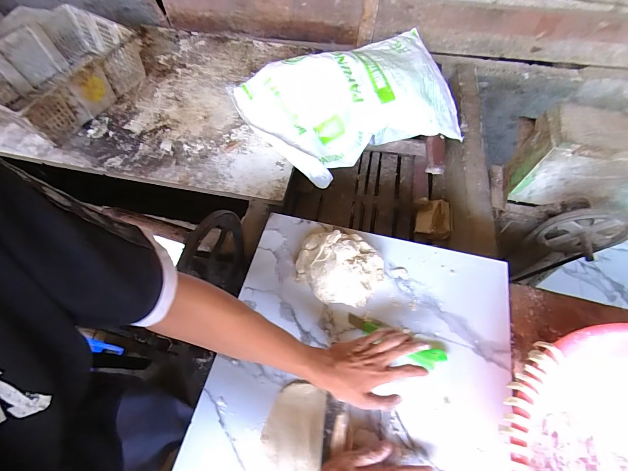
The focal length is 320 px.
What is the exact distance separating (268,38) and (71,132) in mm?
825

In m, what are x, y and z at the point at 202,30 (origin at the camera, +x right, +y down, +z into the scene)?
(-0.460, -0.852, 1.312)

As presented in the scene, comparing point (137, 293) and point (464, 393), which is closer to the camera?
point (137, 293)

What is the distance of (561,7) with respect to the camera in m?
1.159

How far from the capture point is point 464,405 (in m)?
0.504

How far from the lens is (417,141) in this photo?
105.6 centimetres

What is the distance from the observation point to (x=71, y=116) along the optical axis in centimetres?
101.6

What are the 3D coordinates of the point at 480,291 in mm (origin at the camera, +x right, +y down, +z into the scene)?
(313, 105, 587)

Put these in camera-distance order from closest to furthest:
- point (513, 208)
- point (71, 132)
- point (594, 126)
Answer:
point (594, 126) → point (513, 208) → point (71, 132)

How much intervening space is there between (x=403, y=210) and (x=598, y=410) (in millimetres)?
722

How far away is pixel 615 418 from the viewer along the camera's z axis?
49.2 cm

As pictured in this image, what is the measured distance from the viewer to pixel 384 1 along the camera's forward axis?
3.895ft

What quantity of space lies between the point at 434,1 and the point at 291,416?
146.2 cm

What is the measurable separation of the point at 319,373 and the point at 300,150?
0.669 m

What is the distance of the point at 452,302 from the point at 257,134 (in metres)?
0.785

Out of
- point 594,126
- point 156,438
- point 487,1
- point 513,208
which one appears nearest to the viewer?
point 156,438

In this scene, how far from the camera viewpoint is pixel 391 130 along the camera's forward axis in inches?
38.84

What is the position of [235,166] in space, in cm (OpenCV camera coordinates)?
(-24.8, -21.8, 99.8)

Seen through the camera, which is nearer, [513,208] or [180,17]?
[513,208]

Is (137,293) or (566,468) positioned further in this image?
(566,468)

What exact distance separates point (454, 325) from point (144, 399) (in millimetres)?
553

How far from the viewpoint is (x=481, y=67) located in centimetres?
129.3

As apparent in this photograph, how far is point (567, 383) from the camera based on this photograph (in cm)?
51.1
